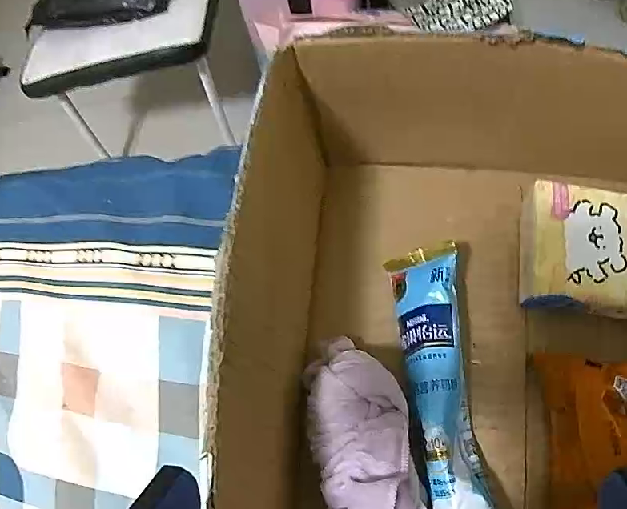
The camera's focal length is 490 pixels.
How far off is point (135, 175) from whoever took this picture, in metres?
0.330 m
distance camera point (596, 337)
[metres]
0.242 m
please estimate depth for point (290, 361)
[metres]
0.234 m
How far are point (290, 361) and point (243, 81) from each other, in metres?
1.137 m
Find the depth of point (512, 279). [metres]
0.262 m
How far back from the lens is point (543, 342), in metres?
0.247 m
